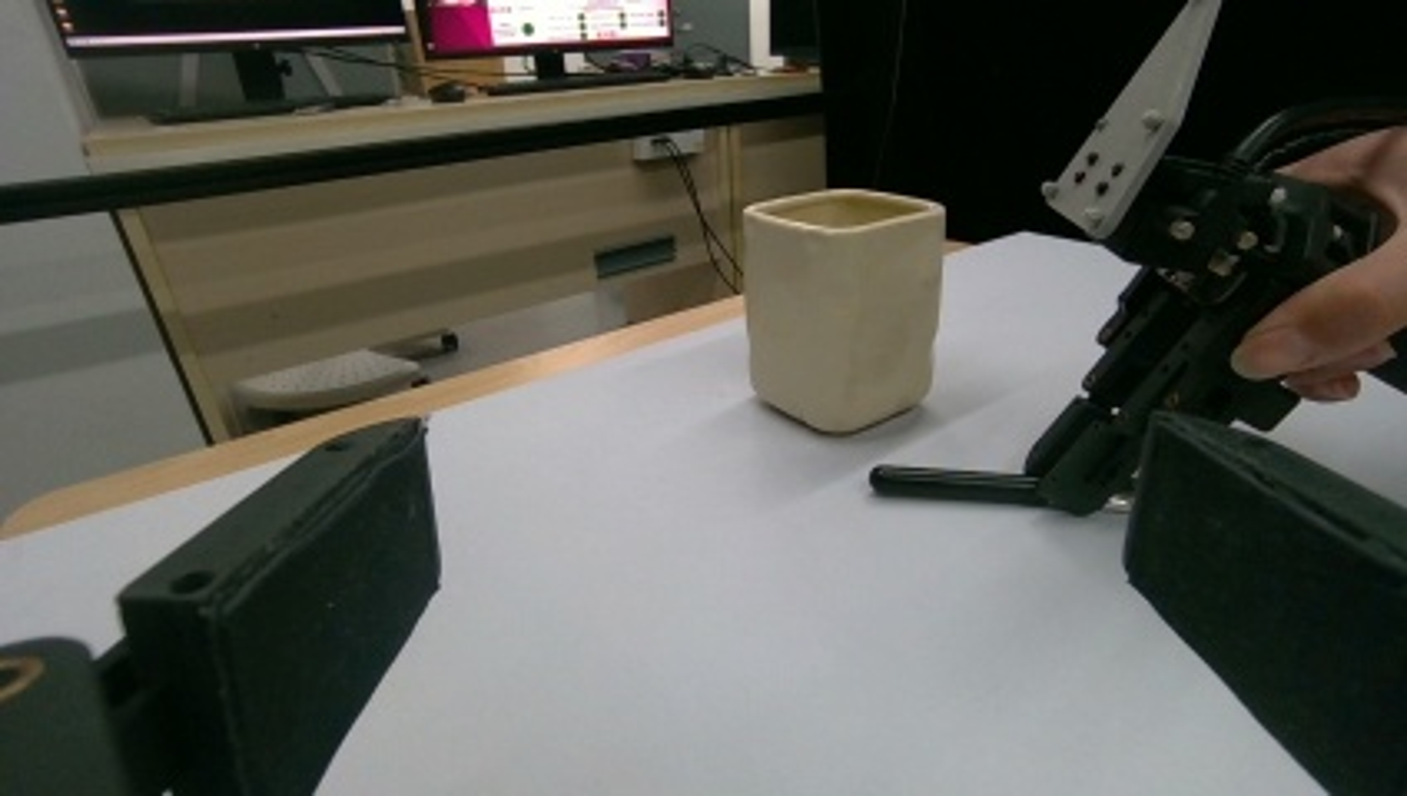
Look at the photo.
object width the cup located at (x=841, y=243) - 9 cm
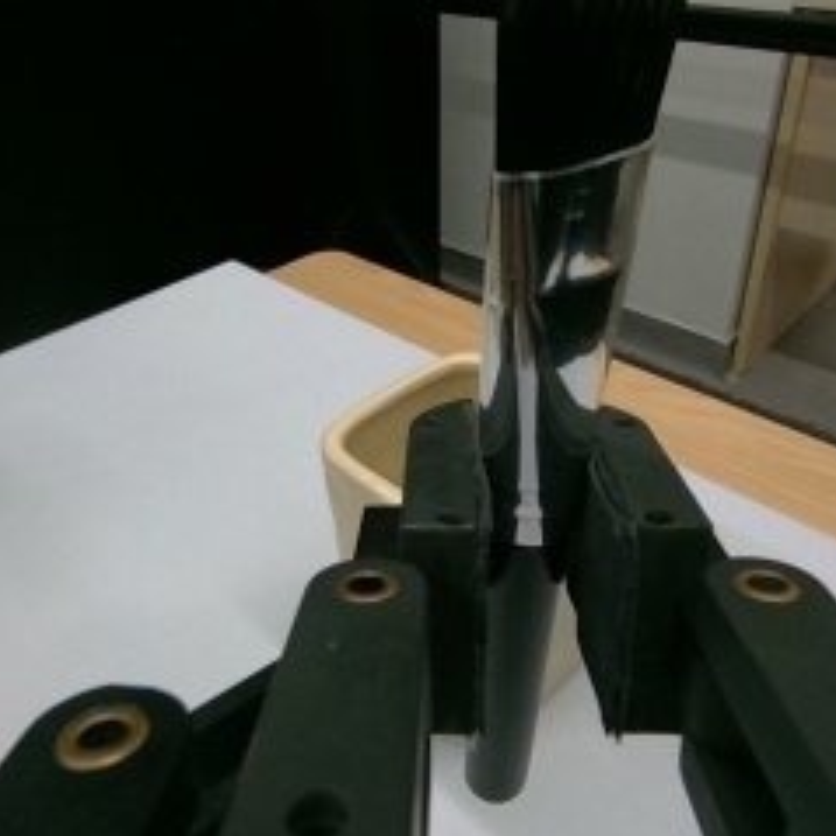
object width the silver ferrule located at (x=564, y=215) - 1 cm
